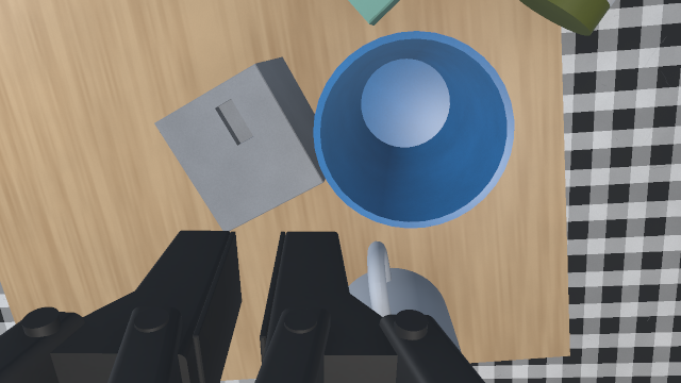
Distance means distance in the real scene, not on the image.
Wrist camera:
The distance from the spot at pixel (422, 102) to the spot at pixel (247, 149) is 11.4 cm.
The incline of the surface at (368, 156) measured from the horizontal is 83 deg.
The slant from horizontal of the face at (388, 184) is 83 deg.
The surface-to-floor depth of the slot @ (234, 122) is 0.6 cm.
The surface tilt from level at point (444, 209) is 82 deg.
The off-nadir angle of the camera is 18 deg.
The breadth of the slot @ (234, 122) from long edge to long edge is 1.0 cm.
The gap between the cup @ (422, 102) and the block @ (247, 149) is 1.4 cm.
